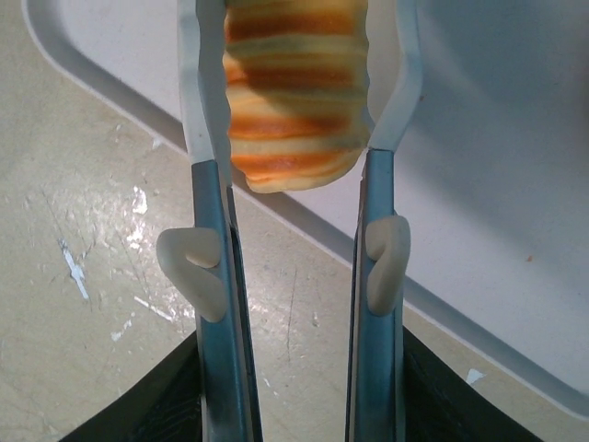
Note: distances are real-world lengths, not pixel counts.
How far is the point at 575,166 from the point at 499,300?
7.7 centimetres

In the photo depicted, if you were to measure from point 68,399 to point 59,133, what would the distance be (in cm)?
17.1

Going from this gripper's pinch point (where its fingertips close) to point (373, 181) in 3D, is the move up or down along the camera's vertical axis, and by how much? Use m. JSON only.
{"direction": "up", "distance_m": 0.041}

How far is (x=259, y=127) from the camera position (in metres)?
0.129

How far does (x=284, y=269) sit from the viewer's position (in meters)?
0.200

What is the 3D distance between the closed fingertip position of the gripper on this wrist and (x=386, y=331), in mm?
30

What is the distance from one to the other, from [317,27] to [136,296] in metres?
0.174

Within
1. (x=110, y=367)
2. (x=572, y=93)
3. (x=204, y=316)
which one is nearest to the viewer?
(x=204, y=316)

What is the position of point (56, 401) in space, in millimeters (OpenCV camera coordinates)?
(-157, 121, 236)

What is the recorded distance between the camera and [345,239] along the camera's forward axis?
19.1cm

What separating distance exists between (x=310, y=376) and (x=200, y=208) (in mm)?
166

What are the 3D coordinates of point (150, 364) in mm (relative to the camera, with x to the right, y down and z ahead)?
(-90, 90, 223)

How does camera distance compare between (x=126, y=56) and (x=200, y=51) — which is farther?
(x=126, y=56)

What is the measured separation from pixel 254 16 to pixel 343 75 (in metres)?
0.037

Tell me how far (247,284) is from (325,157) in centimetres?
10.3

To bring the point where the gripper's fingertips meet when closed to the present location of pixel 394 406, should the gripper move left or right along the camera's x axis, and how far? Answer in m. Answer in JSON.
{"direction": "right", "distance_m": 0.018}

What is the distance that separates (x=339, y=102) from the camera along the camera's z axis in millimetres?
123

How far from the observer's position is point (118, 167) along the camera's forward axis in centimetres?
19.2

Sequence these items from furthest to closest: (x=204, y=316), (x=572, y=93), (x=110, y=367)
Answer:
(x=110, y=367)
(x=572, y=93)
(x=204, y=316)

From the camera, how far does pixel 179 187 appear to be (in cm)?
19.2

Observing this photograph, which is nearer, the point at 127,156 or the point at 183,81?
the point at 183,81

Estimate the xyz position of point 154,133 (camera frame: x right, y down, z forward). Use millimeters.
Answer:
(-68, -41, 174)

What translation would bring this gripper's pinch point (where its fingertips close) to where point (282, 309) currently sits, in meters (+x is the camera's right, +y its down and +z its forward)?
(-0.009, 0.019, 0.111)

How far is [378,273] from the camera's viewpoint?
0.073 metres

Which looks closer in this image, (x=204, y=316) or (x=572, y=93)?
(x=204, y=316)

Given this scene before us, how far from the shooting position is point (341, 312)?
0.204 m

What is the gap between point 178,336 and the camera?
0.710 feet
